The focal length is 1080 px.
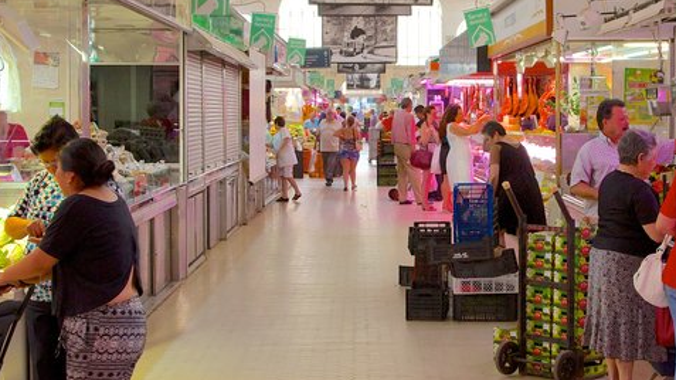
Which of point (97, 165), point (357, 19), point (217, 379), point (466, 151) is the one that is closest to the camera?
point (97, 165)

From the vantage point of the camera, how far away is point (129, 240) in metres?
4.13

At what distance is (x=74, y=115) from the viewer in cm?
744

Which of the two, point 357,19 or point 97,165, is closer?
point 97,165

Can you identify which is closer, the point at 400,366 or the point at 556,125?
the point at 400,366

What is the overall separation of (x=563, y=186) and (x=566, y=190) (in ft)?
1.21

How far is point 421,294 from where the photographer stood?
25.9 feet

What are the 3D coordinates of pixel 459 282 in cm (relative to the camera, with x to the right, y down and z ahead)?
(88, 67, 775)

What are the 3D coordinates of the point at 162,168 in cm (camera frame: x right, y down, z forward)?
(-146, -19, 927)

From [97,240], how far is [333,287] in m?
5.63

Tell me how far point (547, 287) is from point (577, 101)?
11.6 feet

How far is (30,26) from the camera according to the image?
23.4 feet

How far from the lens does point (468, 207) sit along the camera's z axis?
311 inches

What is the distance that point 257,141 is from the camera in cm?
1565

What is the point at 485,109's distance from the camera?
54.8 ft

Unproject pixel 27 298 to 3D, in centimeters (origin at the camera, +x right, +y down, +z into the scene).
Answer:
(-121, 42, 441)

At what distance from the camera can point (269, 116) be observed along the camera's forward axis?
834 inches

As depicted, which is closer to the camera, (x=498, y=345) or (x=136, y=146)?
(x=498, y=345)

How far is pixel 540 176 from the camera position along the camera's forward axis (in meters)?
11.0

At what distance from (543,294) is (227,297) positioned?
11.9 feet

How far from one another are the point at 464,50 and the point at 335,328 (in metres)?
10.8

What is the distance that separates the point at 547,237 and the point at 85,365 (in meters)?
2.97

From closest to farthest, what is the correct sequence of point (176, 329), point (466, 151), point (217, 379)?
point (217, 379) < point (176, 329) < point (466, 151)
